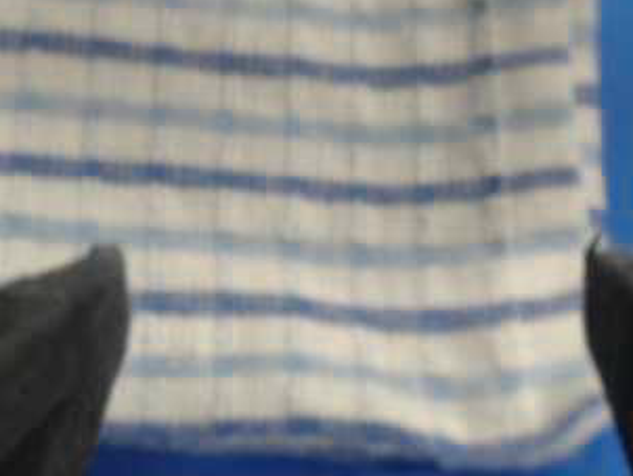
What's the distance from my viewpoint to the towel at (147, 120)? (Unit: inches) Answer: 11.2 in
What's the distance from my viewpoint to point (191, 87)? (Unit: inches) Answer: 11.3 in
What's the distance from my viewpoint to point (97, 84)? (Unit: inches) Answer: 11.3 in
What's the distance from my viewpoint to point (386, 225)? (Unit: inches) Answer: 11.0 in
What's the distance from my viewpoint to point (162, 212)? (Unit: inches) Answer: 10.8 in
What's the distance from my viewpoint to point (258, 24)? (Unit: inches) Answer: 11.7 in
